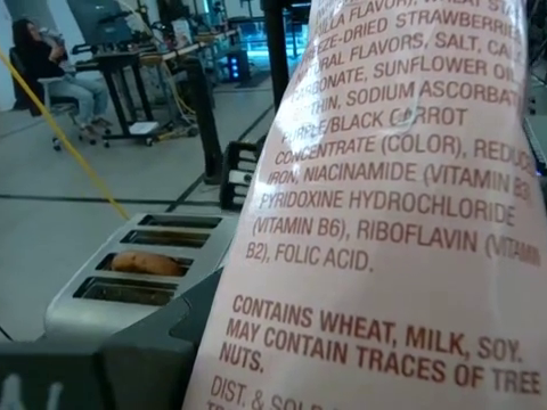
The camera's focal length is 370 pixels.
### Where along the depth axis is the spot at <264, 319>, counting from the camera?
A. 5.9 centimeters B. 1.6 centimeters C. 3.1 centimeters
A

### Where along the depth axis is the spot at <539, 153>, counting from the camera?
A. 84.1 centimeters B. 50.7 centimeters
A

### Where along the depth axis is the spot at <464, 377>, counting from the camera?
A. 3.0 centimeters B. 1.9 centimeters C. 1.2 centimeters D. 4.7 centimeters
D

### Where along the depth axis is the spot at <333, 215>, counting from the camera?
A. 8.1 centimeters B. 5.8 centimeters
B

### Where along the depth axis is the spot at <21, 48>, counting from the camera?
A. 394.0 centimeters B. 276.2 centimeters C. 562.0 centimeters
A

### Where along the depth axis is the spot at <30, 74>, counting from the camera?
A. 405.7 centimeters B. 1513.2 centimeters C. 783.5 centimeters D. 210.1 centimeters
A

